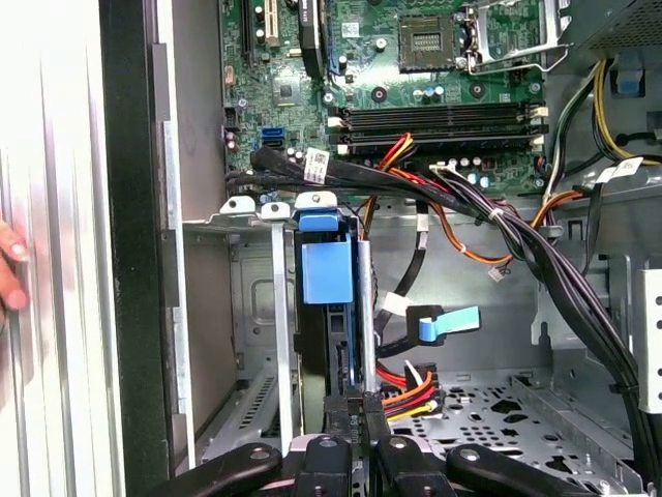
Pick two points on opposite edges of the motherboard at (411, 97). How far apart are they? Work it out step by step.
True size ≈ 24.3 cm
Edge pixels: (223, 97), (543, 97)
Size in the image = 543 − 223 = 320 px
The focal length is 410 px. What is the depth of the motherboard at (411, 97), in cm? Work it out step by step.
Depth = focal length × true size / size in the image = 410 × 24.3 / 320 = 31.1 cm
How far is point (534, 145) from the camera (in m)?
0.30
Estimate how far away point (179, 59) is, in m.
0.24
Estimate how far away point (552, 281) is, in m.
0.22
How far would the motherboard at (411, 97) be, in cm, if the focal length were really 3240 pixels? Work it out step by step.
Depth = focal length × true size / size in the image = 3240 × 24.3 / 320 = 246.0 cm
